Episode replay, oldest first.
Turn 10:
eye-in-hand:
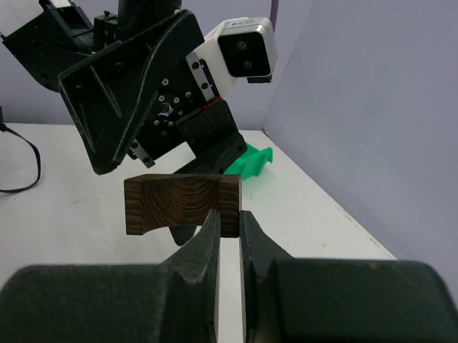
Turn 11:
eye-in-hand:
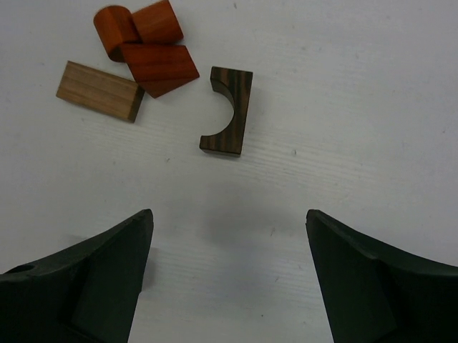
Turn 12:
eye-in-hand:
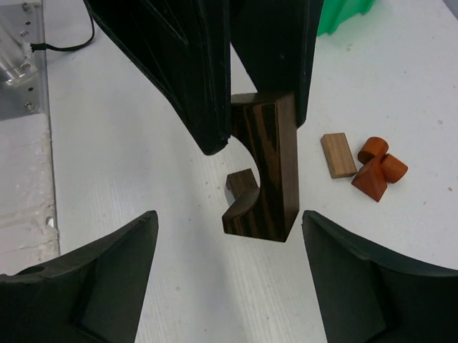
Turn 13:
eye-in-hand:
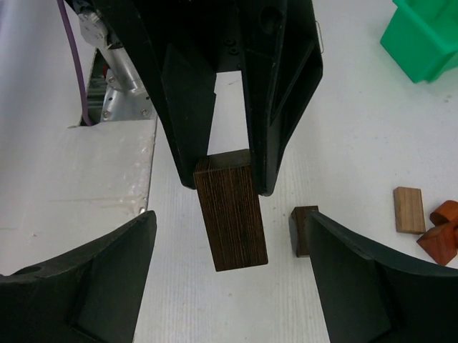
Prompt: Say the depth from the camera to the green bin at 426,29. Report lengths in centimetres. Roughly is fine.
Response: Roughly 39 cm.

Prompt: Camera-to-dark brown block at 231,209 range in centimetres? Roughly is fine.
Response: Roughly 15 cm.

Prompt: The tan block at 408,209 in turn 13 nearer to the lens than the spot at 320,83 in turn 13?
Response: Yes.

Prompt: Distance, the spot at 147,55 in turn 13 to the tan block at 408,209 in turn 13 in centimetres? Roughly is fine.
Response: Roughly 36 cm.

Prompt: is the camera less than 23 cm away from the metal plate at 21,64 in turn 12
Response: No.

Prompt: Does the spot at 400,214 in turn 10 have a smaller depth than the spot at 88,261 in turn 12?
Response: No.

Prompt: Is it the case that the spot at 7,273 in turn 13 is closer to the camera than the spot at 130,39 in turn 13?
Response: No.

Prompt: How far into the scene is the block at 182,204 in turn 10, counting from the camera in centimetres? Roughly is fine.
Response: Roughly 15 cm.

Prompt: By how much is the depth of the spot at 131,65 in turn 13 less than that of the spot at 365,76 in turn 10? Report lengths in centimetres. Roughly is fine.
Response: 24 cm.

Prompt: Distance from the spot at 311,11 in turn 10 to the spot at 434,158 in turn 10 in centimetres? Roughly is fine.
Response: Roughly 52 cm.

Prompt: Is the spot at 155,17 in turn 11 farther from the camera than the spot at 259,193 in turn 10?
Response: No.

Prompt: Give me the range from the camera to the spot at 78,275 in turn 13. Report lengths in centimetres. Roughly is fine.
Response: Roughly 7 cm.

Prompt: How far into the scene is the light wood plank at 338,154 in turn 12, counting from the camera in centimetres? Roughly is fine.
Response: Roughly 36 cm.

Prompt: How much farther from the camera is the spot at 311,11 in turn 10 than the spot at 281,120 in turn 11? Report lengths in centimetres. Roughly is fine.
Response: 56 cm.

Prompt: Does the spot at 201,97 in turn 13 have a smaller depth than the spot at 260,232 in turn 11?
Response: Yes.

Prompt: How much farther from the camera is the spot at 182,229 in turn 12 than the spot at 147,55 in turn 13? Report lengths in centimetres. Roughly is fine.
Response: 19 cm.

